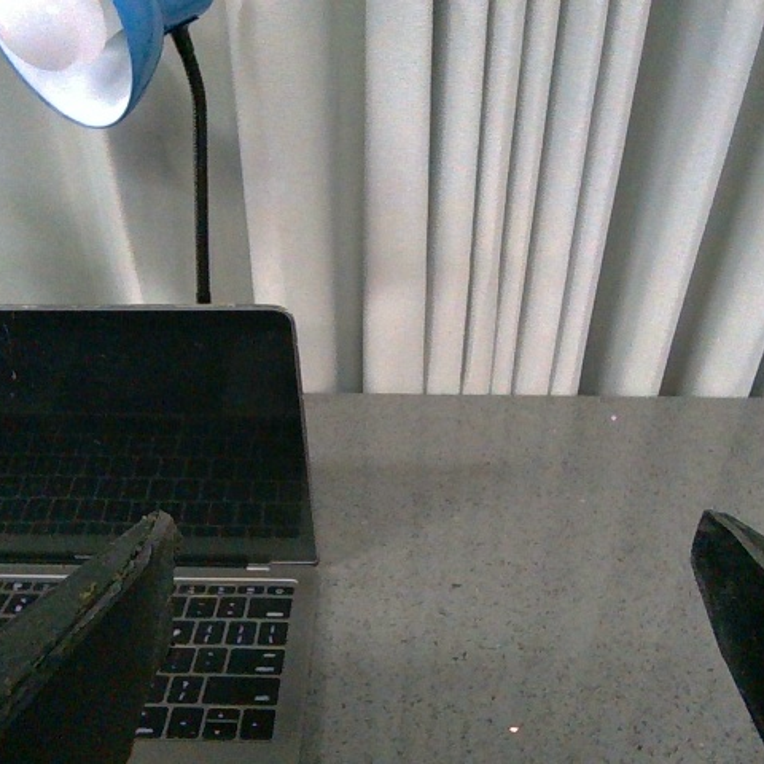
Operator: How distant is the blue-shaded lamp seen at (86,56) from the gripper fingertips, in centimetres?
Robot: 35.9 centimetres.
